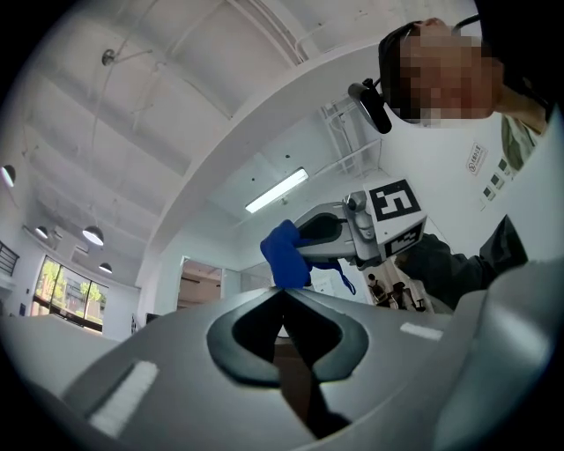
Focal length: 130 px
Operator: Camera-to-cloth @ [285, 255] range? Use a full sentence.
Robot: The camera is separated from the cloth @ [285, 255] by 0.164 metres.
Operator: Which of these two is further from the camera: the spot at pixel [319, 129], the spot at pixel [232, 158]? Use a full sentence.
Robot: Of the spot at pixel [319, 129] and the spot at pixel [232, 158], the one farther from the camera is the spot at pixel [319, 129].
Operator: What depth does the camera see the spot at pixel [208, 177] at? Use a full sentence.
Robot: The distance from the camera to the spot at pixel [208, 177] is 0.861 metres.
Operator: Give me the range from the camera to the spot at pixel [179, 118]. Use a full sentence.
Robot: From the lens, the spot at pixel [179, 118] is about 1.263 metres away.
Operator: What's the camera depth reading for the spot at pixel [360, 161]? Use a full sentence.
Robot: The distance from the camera to the spot at pixel [360, 161] is 2.216 metres.
Operator: Depth check: which is nearer the camera, the spot at pixel [300, 251] or the spot at pixel [230, 253]? Use a full sentence.
Robot: Weighing the spot at pixel [300, 251] against the spot at pixel [230, 253] for camera distance, the nearer is the spot at pixel [300, 251].
Operator: I'd like to know the distance between the spot at pixel [232, 158] and the cloth @ [285, 255]. Use a full sentence.
Robot: As the crow flies, the spot at pixel [232, 158] to the cloth @ [285, 255] is 0.849 metres.
